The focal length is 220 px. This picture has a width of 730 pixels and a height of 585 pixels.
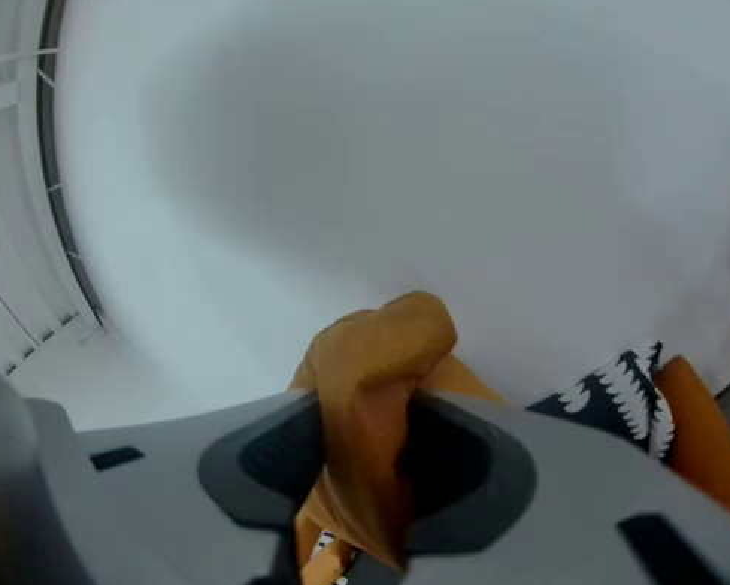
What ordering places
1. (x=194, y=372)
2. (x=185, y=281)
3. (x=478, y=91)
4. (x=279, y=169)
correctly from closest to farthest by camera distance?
(x=478, y=91), (x=279, y=169), (x=185, y=281), (x=194, y=372)

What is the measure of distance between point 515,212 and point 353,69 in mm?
196

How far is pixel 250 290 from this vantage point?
35.3 cm

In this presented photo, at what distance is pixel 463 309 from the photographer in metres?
0.247

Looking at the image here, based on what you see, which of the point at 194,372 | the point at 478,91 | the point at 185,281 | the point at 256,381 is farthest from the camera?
the point at 194,372

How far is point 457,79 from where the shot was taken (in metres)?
0.129

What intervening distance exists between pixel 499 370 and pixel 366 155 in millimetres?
313

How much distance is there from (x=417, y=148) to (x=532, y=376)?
32.5cm

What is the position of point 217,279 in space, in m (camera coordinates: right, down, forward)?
(-0.272, -0.020, 0.373)

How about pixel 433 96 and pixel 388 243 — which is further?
pixel 388 243

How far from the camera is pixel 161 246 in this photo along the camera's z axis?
1.282 ft

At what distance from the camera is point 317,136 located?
190 millimetres

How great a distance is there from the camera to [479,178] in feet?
0.556

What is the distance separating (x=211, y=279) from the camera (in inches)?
14.98

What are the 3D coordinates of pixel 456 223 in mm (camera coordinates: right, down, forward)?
(86, -65, 198)

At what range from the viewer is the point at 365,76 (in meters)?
0.147

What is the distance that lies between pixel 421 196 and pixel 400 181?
0.079 feet

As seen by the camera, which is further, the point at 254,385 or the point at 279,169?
the point at 254,385

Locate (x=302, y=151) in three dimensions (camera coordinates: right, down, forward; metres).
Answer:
(-0.065, -0.145, 0.203)

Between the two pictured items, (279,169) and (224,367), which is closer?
(279,169)

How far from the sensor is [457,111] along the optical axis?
14.4 centimetres

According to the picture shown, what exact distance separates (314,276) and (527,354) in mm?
298

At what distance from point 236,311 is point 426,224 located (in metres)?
0.379
